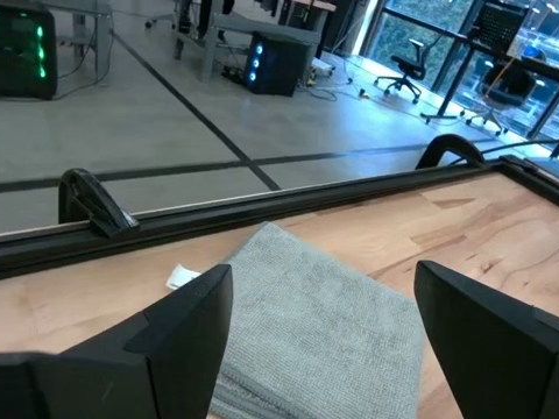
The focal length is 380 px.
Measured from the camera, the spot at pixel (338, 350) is 24 cm away.
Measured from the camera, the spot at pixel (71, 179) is 29 cm away.
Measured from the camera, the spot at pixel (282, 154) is 243 cm away.
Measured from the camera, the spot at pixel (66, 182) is 29 cm away.
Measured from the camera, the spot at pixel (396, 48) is 486 cm away.
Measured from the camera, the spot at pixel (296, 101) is 343 cm away.
